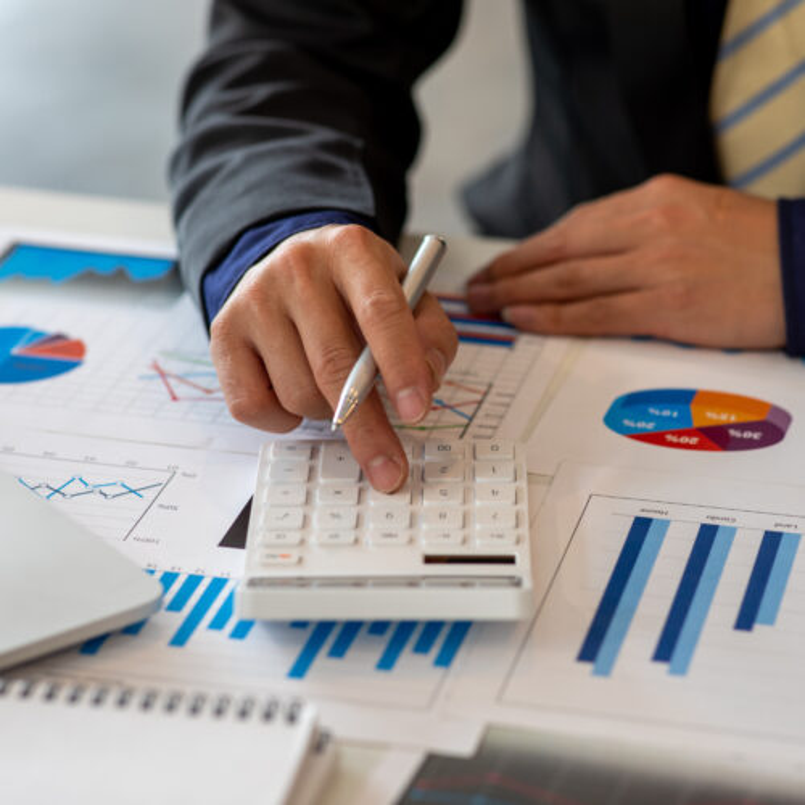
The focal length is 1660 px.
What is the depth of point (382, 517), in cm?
62.4
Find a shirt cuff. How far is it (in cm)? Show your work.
Location: (261, 248)
Edge pixels: (202, 290), (355, 213)
Apparent span = sqrt((355 - 202)^2 + (290 - 213)^2) = 171 px
Physical span ≈ 7.6 cm
Depth = focal length * physical span / apparent span = 1660 * 7.6 / 171 = 73.8 cm
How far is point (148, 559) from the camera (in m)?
0.63
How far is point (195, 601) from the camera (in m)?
0.62
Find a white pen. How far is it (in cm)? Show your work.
Location: (412, 297)
Edge pixels: (332, 429), (440, 237)
Apparent span = sqrt((440 - 332)^2 + (429 - 237)^2) = 220 px
Physical span ≈ 9.0 cm
Depth = focal length * physical span / apparent span = 1660 * 9.0 / 220 = 67.9 cm
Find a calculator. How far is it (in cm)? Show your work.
Location: (388, 535)
Edge pixels: (247, 541), (527, 528)
Apparent span = sqrt((527 - 247)^2 + (541 - 528)^2) = 280 px
Physical span ≈ 10.4 cm
Depth = focal length * physical span / apparent span = 1660 * 10.4 / 280 = 61.7 cm
